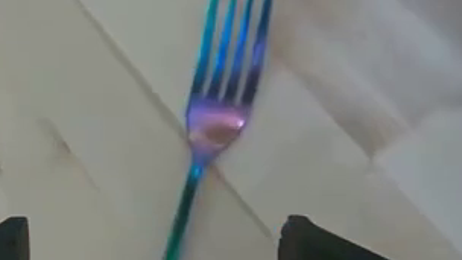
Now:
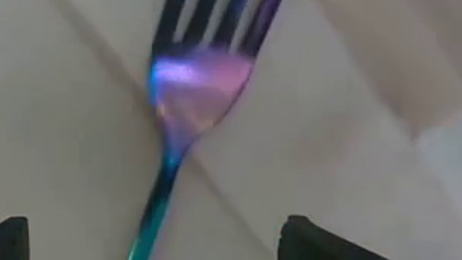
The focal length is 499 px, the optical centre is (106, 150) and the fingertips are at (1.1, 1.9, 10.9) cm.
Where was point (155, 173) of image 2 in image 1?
[188, 179]
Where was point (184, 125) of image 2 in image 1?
[207, 147]
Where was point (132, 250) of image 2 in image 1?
[169, 234]
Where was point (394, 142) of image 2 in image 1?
[357, 159]
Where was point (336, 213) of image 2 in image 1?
[322, 209]
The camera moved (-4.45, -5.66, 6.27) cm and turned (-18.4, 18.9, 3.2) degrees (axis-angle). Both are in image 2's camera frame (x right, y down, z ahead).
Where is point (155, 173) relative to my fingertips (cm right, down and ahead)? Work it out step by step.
In image 1: (188, 179)
Lens distortion: small
Corrected for the turn = (188, 179) rotated by (18.4, -18.9, -3.2) degrees = (17, 14)
Disparity in y = 14 − 173 = -159 px
Pixels from centre = 14 − 150 = -136 px
Depth = (focal length × move down − pixels from centre × move ahead) / disparity = (499 × (-5.66) − (-136) × 6.27) / (-159) = (-2824.34 − (-852.72)) / (-159) = -1971.62 / (-159) = 12.4 cm
Right of the camera = (x − centre x) × depth / focal length = (155 − 106) × 12.4 / 499 = 1.2 cm
Down from the camera = (y − centre y) × depth / focal length = (173 − 150) × 12.4 / 499 = 0.6 cm
From the fingertips = (right, down, depth) − fingertips = (1.2, 0.6, 12.4) − (1.1, 1.9, 10.9) = (0.1, -1.3, 1.5) cm
If I closed now, would that point be between the fingertips? no
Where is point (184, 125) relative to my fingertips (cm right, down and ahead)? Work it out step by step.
In image 1: (207, 147)
Lens distortion: small
Corrected for the turn = (207, 147) rotated by (18.4, -18.9, -3.2) degrees = (35, -21)
Disparity in x = 35 − 184 = -149 px
Pixels from centre = 35 − 106 = -71 px
Depth = (focal length × move right − pixels from centre × move ahead) / disparity = (499 × (-4.45) − (-71) × 6.27) / (-149) = (-2220.55 − (-445.17)) / (-149) = -1775.38 / (-149) = 11.9 cm
Right of the camera = (x − centre x) × depth / focal length = (184 − 106) × 11.9 / 499 = 1.9 cm
Down from the camera = (y − centre y) × depth / focal length = (125 − 150) × 11.9 / 499 = -0.6 cm
From the fingertips = (right, down, depth) − fingertips = (1.9, -0.6, 11.9) − (1.1, 1.9, 10.9) = (0.8, -2.5, 1.0) cm
If I closed now, would that point be between the fingertips? no
